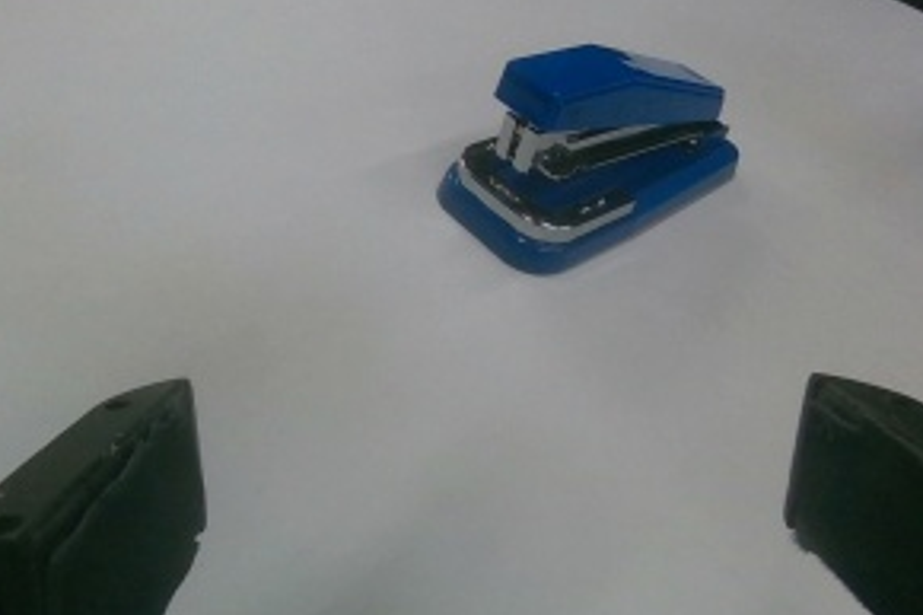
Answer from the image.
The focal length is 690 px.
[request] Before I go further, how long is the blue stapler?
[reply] At its longest, the blue stapler measures roughly 10 centimeters.
